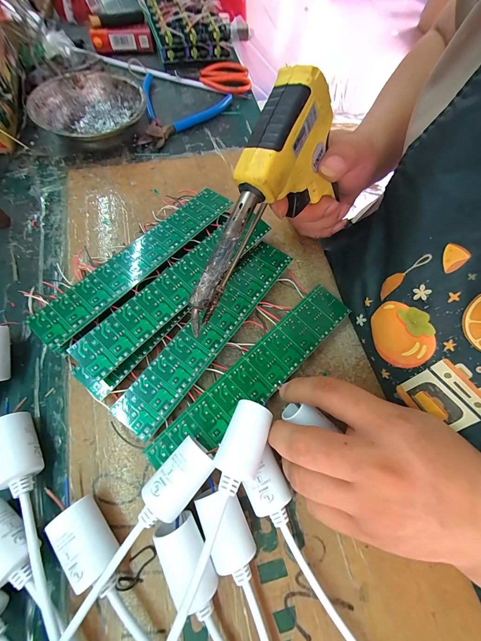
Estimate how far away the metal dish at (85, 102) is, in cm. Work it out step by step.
Edge pixels: (28, 116), (145, 96)
Actual span: about 14.4 cm
Apparent span = sqrt((145 - 28)^2 + (116 - 96)^2) = 119 px
Focal length: about 270 px
Distance from the camera = focal length * actual span / apparent span = 270 * 14.4 / 119 = 32.7 cm
